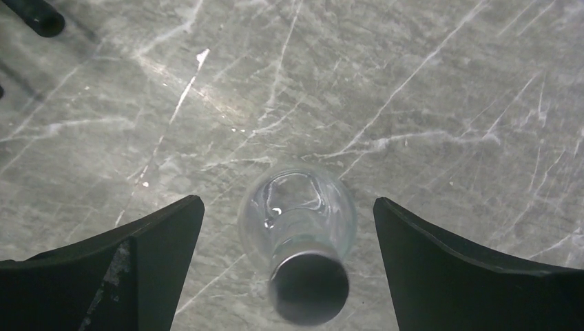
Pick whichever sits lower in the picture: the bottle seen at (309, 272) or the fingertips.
the bottle seen at (309, 272)

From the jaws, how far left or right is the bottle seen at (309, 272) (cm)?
right 1.1

